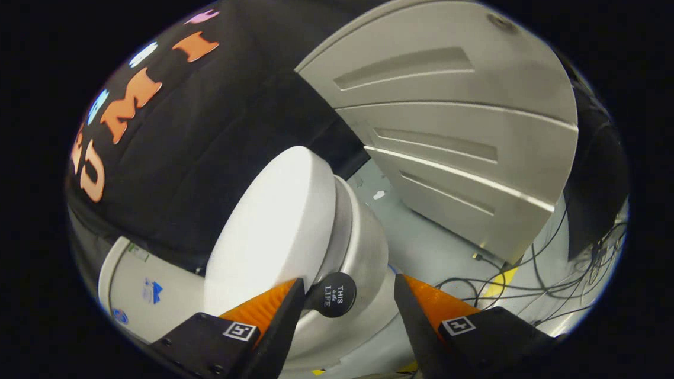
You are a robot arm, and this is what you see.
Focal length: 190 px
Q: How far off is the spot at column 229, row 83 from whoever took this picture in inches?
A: 22.0 in
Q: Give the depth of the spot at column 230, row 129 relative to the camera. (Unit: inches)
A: 25.7 in
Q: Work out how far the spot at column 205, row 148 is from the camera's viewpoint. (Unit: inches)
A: 24.7 in
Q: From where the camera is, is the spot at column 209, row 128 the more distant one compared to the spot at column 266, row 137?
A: nope
